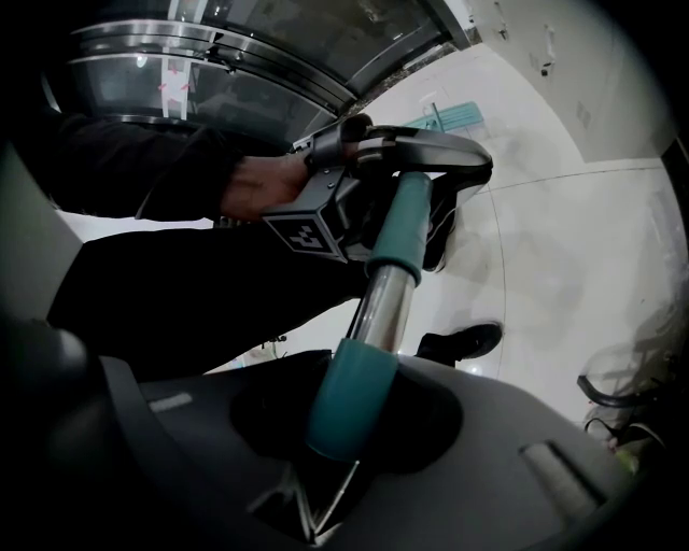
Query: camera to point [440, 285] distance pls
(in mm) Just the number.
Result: 551
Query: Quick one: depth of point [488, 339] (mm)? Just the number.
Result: 388
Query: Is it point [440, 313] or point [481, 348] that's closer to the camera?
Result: point [481, 348]
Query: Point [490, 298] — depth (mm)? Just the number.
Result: 421
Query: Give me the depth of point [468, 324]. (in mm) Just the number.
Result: 468
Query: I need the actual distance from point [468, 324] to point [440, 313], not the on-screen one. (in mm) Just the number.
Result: 107
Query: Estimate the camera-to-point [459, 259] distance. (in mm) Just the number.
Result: 503
